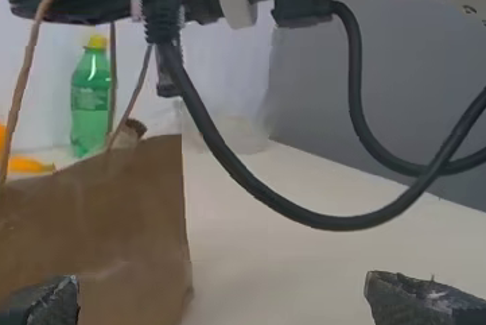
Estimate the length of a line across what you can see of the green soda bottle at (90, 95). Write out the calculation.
True span ~ 4.9 cm
Opposite edges: (71, 95), (109, 96)
Span in the image = sqrt((109 - 71)**2 + (96 - 95)**2) = 38 px
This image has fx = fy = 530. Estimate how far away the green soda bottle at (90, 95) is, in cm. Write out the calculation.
Distance = focal length * true span / span in the image = 530 * 4.9 / 38 = 68.3 cm
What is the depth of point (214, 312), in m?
0.390
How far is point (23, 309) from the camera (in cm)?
8.0
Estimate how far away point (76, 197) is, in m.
0.273
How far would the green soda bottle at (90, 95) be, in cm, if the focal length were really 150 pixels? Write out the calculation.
Distance = focal length * true span / span in the image = 150 * 4.9 / 38 = 19.3 cm
